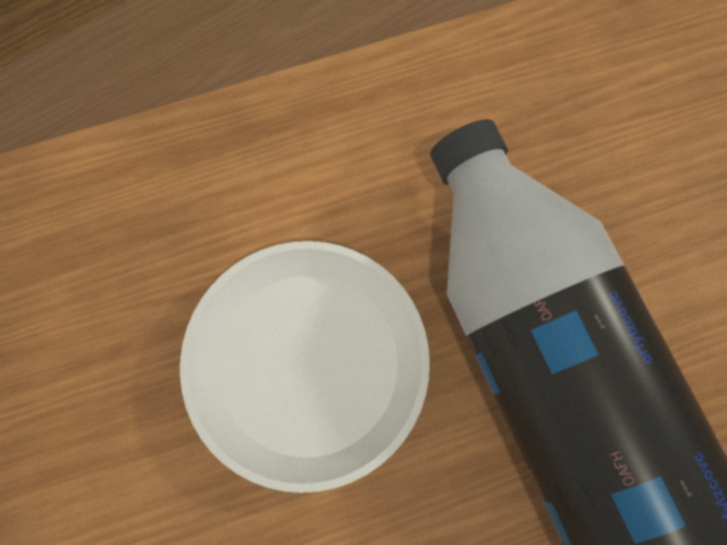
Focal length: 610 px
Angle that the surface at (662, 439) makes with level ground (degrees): 6
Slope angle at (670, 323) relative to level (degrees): 0
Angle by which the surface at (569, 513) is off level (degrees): 66
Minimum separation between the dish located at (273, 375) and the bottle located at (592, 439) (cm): 1.5
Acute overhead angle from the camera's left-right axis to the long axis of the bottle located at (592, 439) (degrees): 67
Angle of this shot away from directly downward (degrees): 13
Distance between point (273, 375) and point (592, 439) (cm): 13.1
